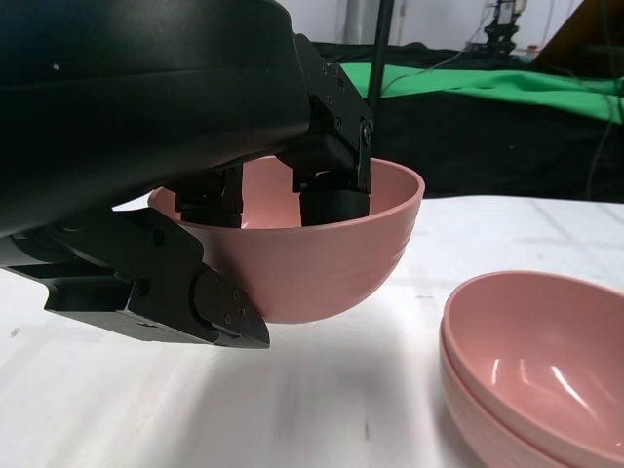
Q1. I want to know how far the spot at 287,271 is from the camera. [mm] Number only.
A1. 130

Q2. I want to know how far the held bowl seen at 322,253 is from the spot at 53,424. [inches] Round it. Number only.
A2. 7

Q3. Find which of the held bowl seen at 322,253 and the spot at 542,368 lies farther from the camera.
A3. spot at 542,368

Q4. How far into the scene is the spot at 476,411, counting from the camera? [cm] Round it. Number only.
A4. 15

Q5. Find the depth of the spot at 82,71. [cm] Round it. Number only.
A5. 5

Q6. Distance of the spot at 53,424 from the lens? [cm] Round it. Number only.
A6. 19

